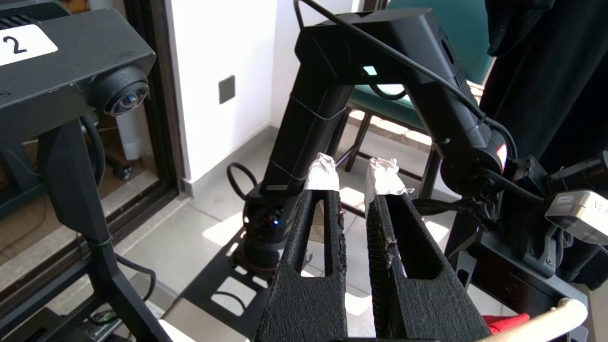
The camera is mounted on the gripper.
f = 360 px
What's the depth to pixel (606, 25) in mm? Format: JSON
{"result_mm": 381}

how far away is pixel (11, 122) from the camera in this shot
(Unit: mm) Format: JSON
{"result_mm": 108}

Tell which is farther away: pixel (111, 195) or pixel (403, 0). Format: JSON
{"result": "pixel (111, 195)"}

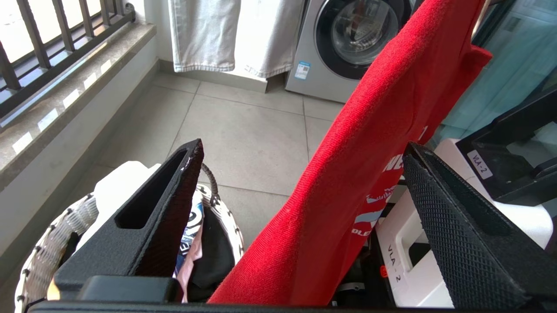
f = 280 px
What's the depth to pixel (172, 102) in mm? Format: JSON
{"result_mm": 1361}

how far away is pixel (333, 49) from the camera in this shot
(Unit: mm) Format: JSON
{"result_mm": 1437}

Tell which is farther away: pixel (535, 74) or pixel (75, 187). Format: JSON
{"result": "pixel (535, 74)"}

